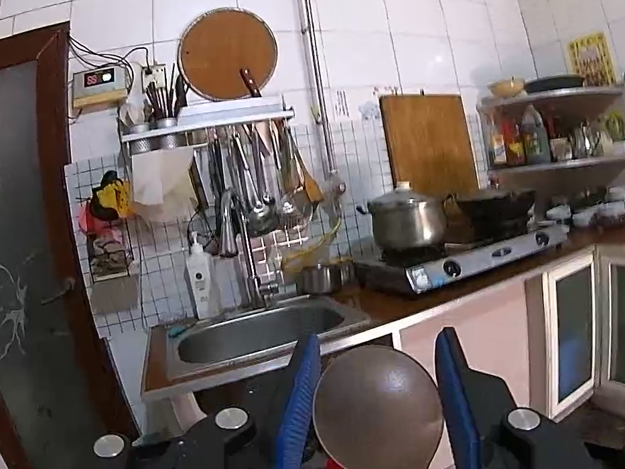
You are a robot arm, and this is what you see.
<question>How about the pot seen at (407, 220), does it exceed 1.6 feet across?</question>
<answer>no</answer>
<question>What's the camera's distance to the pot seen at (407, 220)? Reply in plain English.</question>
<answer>It's 4.1 feet away.</answer>
